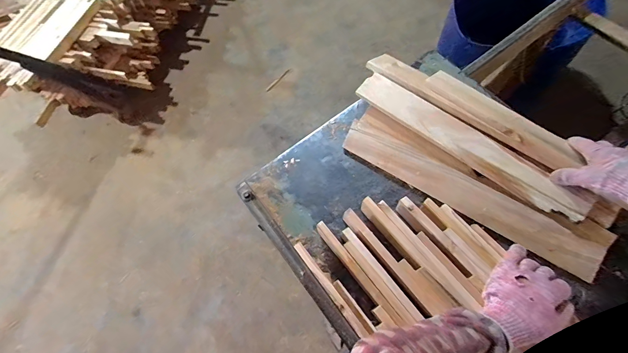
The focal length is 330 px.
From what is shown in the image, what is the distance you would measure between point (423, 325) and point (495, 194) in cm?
31.9

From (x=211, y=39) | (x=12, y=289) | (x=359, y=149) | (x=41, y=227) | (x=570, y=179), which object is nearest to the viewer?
(x=570, y=179)

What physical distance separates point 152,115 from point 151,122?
0.041m

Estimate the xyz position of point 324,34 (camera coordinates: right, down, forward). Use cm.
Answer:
(5.5, -72.5, 166.5)

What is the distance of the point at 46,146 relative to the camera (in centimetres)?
177.6

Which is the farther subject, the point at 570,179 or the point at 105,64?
the point at 105,64

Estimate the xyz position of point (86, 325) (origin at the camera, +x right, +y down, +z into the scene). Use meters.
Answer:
(-0.939, 0.617, 1.349)

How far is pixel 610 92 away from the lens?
147.9 cm

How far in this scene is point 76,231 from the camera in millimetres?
1584

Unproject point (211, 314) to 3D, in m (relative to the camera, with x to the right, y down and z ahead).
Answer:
(-0.429, 0.581, 1.372)

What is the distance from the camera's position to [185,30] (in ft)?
6.267

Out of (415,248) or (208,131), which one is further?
(208,131)

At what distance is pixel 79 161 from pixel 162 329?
101.2 cm

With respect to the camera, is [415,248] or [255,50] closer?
[415,248]

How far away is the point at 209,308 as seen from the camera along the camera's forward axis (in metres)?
1.384

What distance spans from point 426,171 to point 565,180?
228mm

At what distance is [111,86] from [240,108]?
0.627 metres

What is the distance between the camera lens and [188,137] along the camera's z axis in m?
1.714

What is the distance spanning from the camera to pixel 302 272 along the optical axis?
622mm

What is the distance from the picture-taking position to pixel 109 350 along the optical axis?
51.81 inches

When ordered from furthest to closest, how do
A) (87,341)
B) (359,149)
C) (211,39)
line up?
1. (211,39)
2. (87,341)
3. (359,149)

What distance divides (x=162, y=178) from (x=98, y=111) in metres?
0.549

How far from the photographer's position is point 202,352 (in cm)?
131.8
